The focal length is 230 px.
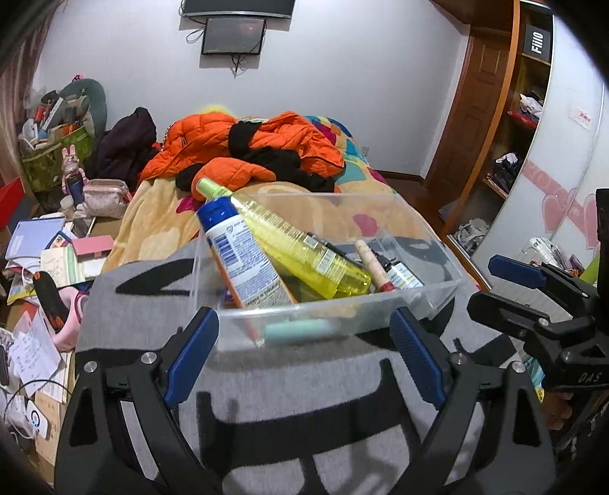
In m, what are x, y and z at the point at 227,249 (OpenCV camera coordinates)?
(-0.066, 0.003, 0.190)

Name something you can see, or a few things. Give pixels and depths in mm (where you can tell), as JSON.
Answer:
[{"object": "white-and-blue tube", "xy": [240, 251], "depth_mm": 195}, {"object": "clear plastic bin", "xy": [415, 305]}, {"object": "yellow bottle", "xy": [301, 248], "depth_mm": 225}, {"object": "orange jacket", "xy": [267, 141]}, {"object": "grey-and-black blanket", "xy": [305, 381], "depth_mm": 183}]

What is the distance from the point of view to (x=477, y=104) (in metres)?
1.39

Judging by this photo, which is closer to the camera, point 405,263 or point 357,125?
point 405,263

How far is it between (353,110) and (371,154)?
49.4 cm

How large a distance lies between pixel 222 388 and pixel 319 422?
8.7 cm

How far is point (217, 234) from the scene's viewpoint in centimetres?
18.9

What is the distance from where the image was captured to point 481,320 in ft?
0.33

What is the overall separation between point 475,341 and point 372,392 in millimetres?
168

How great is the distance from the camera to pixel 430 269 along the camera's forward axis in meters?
0.25

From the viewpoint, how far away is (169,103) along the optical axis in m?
1.21

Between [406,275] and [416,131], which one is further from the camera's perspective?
[416,131]

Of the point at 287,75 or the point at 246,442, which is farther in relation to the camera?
the point at 287,75

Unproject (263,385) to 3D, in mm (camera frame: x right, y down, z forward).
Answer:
(-36, 121, 174)

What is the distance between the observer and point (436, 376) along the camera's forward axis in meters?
0.06

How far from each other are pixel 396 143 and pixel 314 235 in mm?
2160

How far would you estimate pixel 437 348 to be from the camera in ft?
0.24

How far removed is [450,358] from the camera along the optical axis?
0.217 ft
